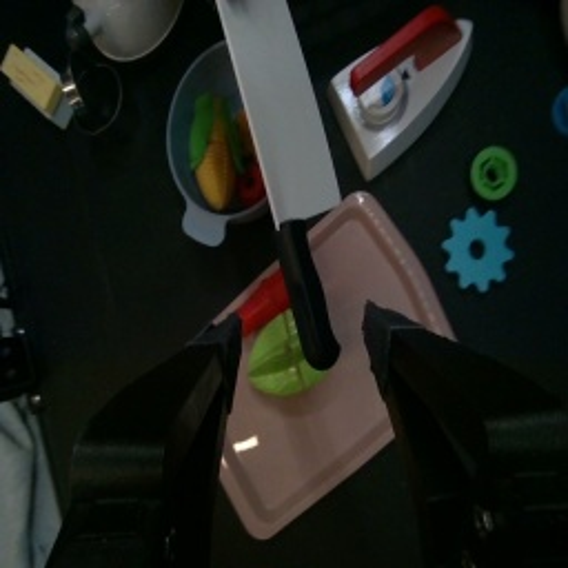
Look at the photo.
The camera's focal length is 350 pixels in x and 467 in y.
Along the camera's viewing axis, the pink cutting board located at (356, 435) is 30 centimeters out.
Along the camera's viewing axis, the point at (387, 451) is 30 centimeters out.
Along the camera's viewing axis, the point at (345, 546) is 29 centimeters out.
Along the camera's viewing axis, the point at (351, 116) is 30 centimeters out.
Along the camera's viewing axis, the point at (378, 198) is 31 centimeters out.
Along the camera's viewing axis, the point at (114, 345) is 34 centimeters out.
